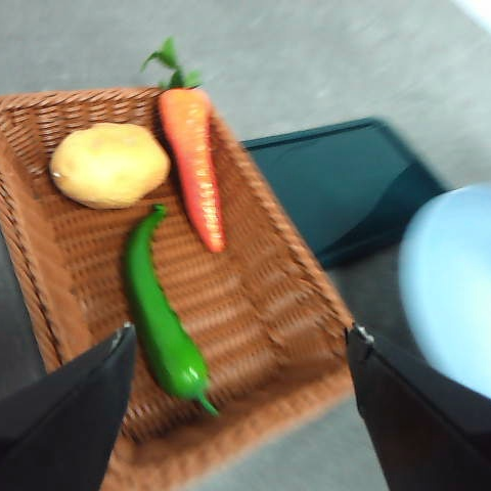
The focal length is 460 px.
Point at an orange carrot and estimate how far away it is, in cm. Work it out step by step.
Position in the image: (192, 165)
Opposite edges: (163, 44), (224, 244)
Apparent size = √((224 - 163)² + (244 - 44)²) = 209 px
Actual size ≈ 17.4 cm
Depth = focal length · actual size / apparent size = 460 · 17.4 / 209 = 38.3 cm
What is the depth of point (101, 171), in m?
0.333
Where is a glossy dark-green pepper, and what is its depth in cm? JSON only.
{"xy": [159, 312], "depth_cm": 31.5}
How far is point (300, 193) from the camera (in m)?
0.472
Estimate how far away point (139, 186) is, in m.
0.355
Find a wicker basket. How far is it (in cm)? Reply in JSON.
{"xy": [21, 247], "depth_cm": 28.7}
